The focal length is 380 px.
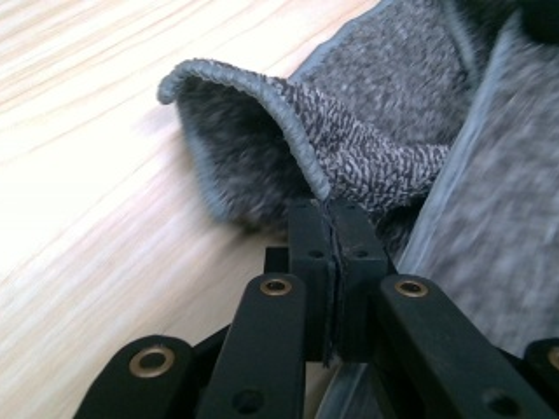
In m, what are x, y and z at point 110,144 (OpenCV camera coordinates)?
(-0.057, -0.022, 0.129)

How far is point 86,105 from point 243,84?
0.069 m

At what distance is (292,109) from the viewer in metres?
0.097

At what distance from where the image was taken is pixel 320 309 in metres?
0.078

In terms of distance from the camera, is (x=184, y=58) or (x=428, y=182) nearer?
(x=428, y=182)

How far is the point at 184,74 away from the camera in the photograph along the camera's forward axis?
10.0 cm

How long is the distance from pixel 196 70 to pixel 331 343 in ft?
0.242

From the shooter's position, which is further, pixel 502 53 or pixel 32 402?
pixel 502 53

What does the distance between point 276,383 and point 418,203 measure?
82 mm

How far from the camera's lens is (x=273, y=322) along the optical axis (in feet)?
0.200

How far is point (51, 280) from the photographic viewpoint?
11.1 centimetres

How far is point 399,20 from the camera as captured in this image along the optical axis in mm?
161

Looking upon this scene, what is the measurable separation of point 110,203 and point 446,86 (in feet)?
0.440

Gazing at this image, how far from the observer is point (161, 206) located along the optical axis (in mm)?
124

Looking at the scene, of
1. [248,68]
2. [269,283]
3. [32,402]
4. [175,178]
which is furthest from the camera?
[248,68]

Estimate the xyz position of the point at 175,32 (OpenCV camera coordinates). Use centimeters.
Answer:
(-4.1, -7.0, 14.9)

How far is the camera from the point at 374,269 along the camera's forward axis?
7.6cm
